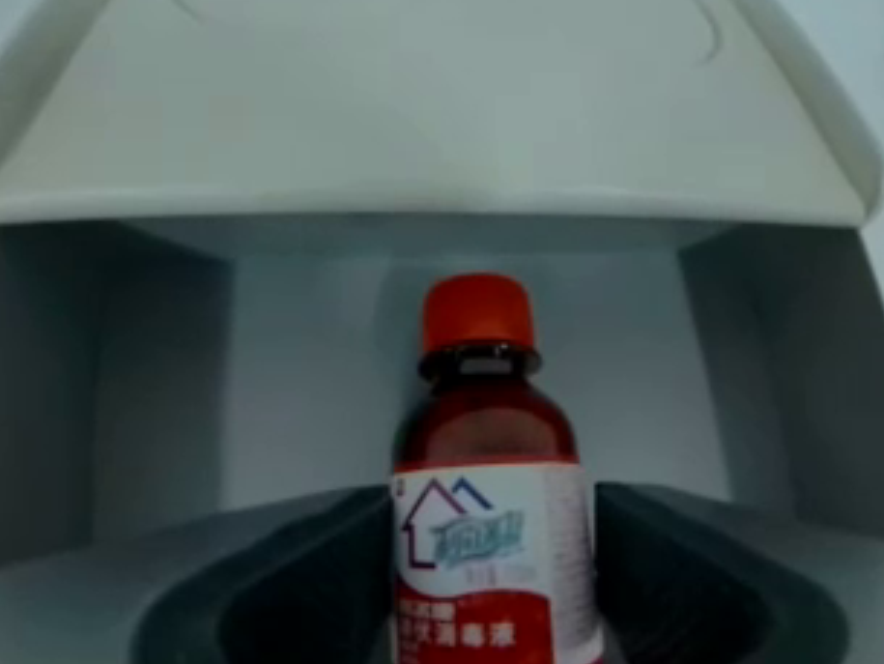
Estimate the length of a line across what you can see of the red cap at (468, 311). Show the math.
Physical size ≈ 2.4 cm
Edges: (423, 313), (527, 310)
Size in the image = √((527 - 423)² + (313 - 310)²) = 104 px
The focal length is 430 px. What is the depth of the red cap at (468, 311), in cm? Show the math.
Depth = focal length · physical size / size in the image = 430 · 2.4 / 104 = 9.9 cm
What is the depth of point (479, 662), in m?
0.066
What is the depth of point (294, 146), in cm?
7.1
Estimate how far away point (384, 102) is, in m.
0.080
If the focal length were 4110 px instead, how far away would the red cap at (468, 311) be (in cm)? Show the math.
Depth = focal length · physical size / size in the image = 4110 · 2.4 / 104 = 94.8 cm
